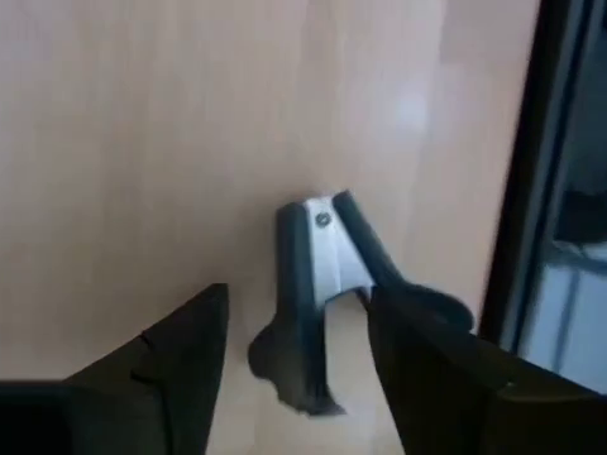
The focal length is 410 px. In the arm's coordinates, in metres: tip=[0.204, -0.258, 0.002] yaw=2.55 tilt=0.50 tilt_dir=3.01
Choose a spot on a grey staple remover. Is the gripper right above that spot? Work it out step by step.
Grey staple remover: at (316, 297)
Where the gripper would land: (295, 302)
Offset right in the image ≈ -0.001 m
Offset up in the image ≈ 0.004 m
Image right, in the arm's axes = (cos(yaw), sin(yaw)) = (cos(2.55), sin(2.55)) = (-0.830, 0.558)
Image up, in the arm's axes = (-sin(yaw), cos(yaw)) = (-0.558, -0.830)
Move = offset right × image right + offset up × image up = -0.001 × (-0.830, 0.558) + 0.004 × (-0.558, -0.830) = (-0.001, -0.004) m
Goal = tip + move = (0.204, -0.258) + (-0.001, -0.004) = (0.203, -0.262) m
Distance to move = √((-0.001)² + (-0.004)²) = 0.004 m
Lined up (within 0.02 m)? 0.004 < 0.02, so yes
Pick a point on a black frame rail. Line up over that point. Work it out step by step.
Black frame rail: at (526, 166)
Where the gripper would land: (295, 302)
Offset right in the image ≈ 0.107 m
Offset up in the image ≈ 0.037 m
Image right, in the arm's axes = (cos(yaw), sin(yaw)) = (cos(2.55), sin(2.55)) = (-0.830, 0.558)
Image up, in the arm's axes = (-sin(yaw), cos(yaw)) = (-0.558, -0.830)
Move = offset right × image right + offset up × image up = 0.107 × (-0.830, 0.558) + 0.037 × (-0.558, -0.830) = (-0.109, 0.029) m
Goal = tip + move = (0.204, -0.258) + (-0.109, 0.029) = (0.095, -0.229) m
Distance to move = √((-0.109)² + 0.029²) = 0.113 m
Lined up before moving (within 0.02 m)? 0.113 ≥ 0.02, so no
